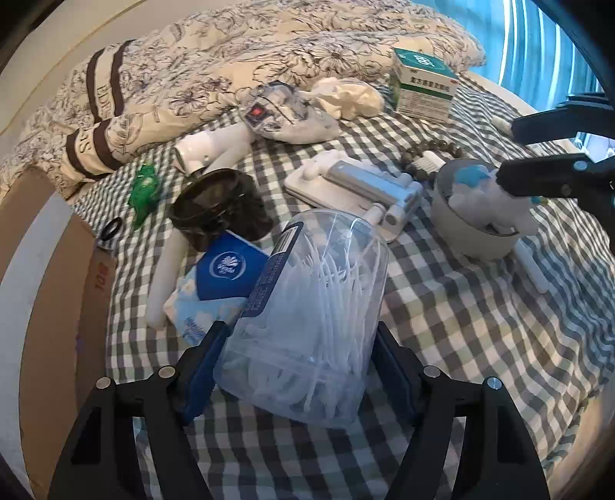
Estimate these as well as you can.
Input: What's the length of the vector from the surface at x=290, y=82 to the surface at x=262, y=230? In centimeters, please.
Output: Looks like 32.3 cm.
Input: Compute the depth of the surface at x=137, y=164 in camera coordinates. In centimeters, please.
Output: 31.6 cm.
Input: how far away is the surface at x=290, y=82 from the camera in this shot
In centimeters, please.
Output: The depth is 32.2 cm.
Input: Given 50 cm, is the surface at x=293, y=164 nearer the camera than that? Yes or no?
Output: Yes
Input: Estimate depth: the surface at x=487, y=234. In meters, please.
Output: 0.111 m.
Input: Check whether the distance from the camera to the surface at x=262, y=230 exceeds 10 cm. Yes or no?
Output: Yes
